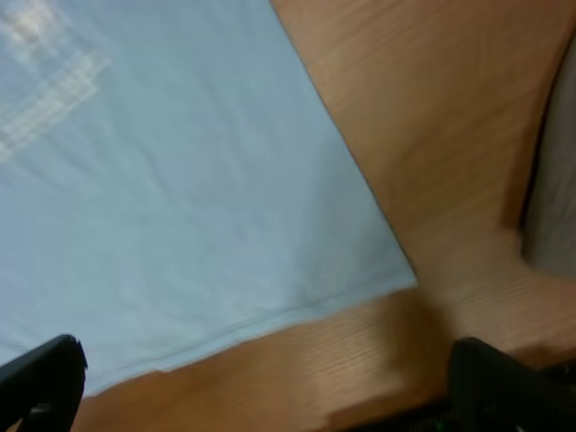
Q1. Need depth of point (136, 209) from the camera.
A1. 13.1 in

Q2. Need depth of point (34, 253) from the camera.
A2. 14.3 in

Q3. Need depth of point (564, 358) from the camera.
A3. 12.1 in

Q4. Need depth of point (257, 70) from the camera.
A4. 11.4 in

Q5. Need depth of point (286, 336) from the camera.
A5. 13.4 in

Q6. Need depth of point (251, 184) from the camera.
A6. 12.3 in

